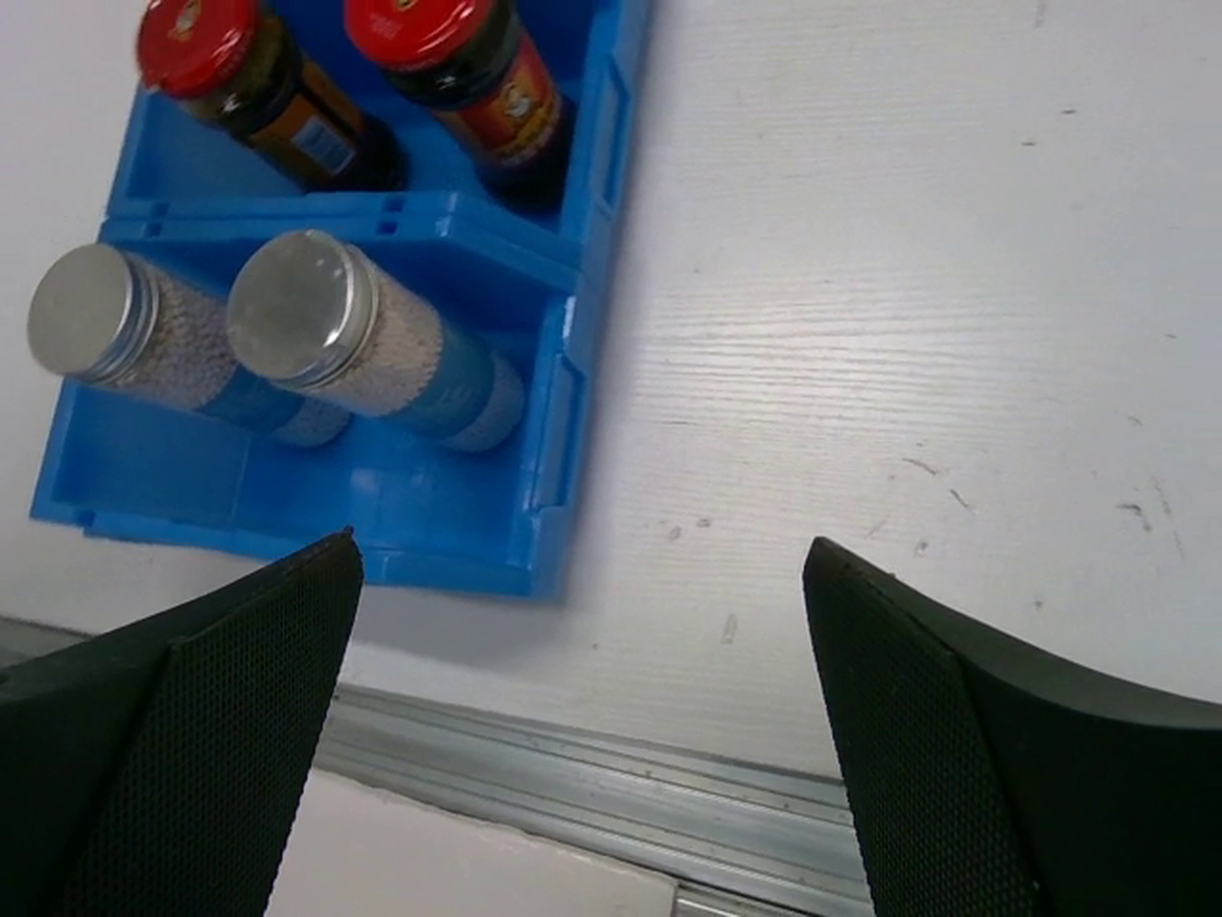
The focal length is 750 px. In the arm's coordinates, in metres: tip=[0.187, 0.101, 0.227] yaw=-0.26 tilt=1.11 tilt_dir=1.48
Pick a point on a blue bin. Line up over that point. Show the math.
Blue bin: pixel (134, 472)
Where the gripper would land: (747, 592)
Gap right in the image ≈ -0.305 m
Gap up in the image ≈ 0.058 m
Image right, in the arm's axes = (cos(yaw), sin(yaw)) = (cos(-0.26), sin(-0.26)) = (0.966, -0.257)
Image up, in the arm's axes = (-sin(yaw), cos(yaw)) = (0.257, 0.966)
Move = gap right · image right + gap up · image up = -0.305 · (0.966, -0.257) + 0.058 · (0.257, 0.966) = (-0.280, 0.134) m
Target = tip + move = (0.187, 0.101) + (-0.280, 0.134) = (-0.093, 0.235) m
Length of the move = √((-0.280)² + 0.134²) = 0.310 m
Lined up to begin with (within 0.02 m)? 0.310 ≥ 0.02, so no
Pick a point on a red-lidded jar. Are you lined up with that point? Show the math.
Red-lidded jar: pixel (226, 58)
Where the gripper would land: (747, 592)
Gap right in the image ≈ -0.203 m
Gap up in the image ≈ 0.229 m
Image right, in the arm's axes = (cos(yaw), sin(yaw)) = (cos(-0.26), sin(-0.26)) = (0.966, -0.257)
Image up, in the arm's axes = (-sin(yaw), cos(yaw)) = (0.257, 0.966)
Move = gap right · image right + gap up · image up = -0.203 · (0.966, -0.257) + 0.229 · (0.257, 0.966) = (-0.137, 0.273) m
Target = tip + move = (0.187, 0.101) + (-0.137, 0.273) = (0.050, 0.374) m
Length of the move = √((-0.137)² + 0.273²) = 0.305 m
Lined up (within 0.02 m)? 0.305 ≥ 0.02, so no
